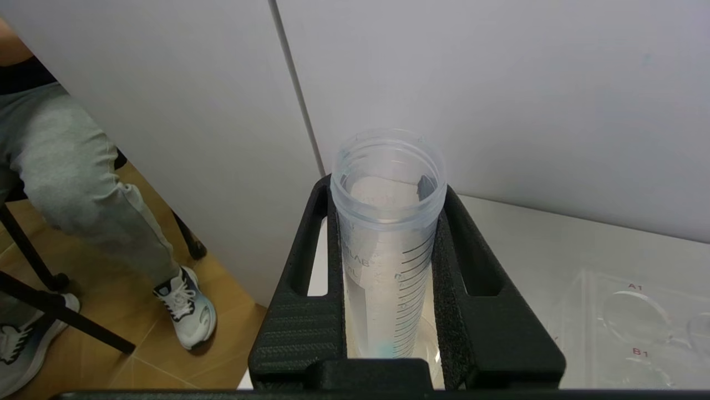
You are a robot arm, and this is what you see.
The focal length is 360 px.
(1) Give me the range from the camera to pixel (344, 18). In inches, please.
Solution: 10.5 inches.
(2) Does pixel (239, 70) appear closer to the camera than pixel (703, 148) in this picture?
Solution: No.
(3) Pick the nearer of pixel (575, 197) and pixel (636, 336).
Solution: Pixel (636, 336).
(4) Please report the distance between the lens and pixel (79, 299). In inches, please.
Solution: 49.2 inches.
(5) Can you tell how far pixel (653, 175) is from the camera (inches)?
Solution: 10.5 inches.
